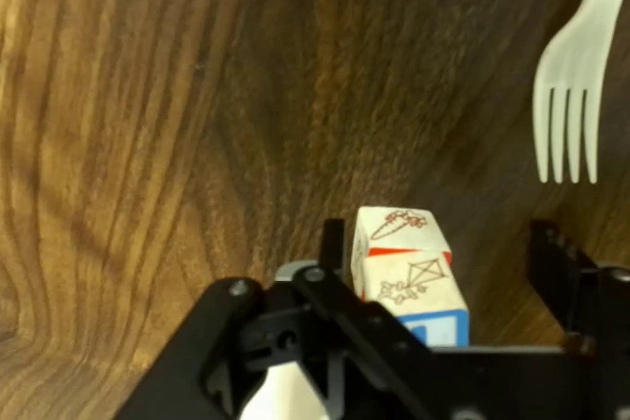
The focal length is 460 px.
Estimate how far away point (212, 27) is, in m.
0.150
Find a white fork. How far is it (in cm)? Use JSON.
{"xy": [575, 84], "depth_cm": 16.7}
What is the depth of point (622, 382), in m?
0.076
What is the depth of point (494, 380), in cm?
8.7
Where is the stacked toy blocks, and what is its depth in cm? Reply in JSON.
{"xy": [413, 273], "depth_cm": 15.1}
